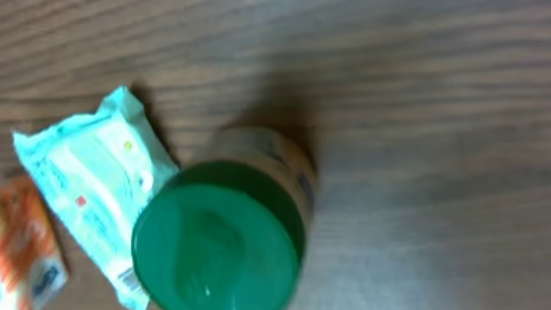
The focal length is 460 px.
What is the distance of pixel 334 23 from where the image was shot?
214 mm

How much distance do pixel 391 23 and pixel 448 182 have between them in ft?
0.27

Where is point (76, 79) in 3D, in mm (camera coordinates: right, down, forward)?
(-107, -41, 243)

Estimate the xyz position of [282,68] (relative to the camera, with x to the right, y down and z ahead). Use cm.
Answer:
(0.3, -4.1, 22.4)

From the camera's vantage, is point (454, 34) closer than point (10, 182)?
Yes

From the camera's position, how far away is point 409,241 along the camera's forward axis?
24.1cm

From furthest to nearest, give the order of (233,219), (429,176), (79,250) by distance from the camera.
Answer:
(79,250)
(429,176)
(233,219)

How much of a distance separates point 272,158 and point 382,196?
75 mm

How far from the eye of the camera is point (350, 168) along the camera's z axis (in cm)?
23.4

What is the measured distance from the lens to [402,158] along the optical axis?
22.9 cm

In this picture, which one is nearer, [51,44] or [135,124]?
[135,124]

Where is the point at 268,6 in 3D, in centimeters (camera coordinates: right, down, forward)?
(-0.4, -6.8, 21.7)

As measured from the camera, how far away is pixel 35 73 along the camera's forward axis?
0.24 metres

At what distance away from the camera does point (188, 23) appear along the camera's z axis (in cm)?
22.5

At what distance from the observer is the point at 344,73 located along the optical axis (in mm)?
220

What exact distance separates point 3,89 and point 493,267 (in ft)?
0.93

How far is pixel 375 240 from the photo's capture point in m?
0.24

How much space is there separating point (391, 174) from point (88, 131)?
0.15 m

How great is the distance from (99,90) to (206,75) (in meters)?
0.06

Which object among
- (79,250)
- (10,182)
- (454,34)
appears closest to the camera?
(454,34)

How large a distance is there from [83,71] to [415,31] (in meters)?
0.17

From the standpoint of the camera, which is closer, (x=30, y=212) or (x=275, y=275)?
(x=275, y=275)

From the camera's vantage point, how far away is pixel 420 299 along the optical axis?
250 millimetres
